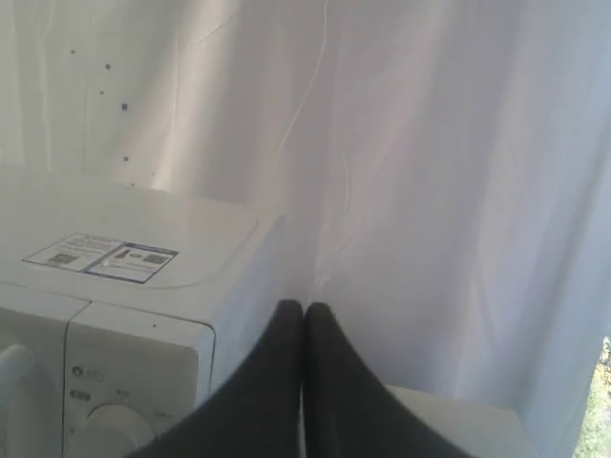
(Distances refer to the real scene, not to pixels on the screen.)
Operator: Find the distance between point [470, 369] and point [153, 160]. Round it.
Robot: 61 cm
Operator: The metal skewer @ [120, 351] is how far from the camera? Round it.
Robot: I don't see any metal skewer in this image.
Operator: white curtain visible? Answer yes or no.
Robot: Yes
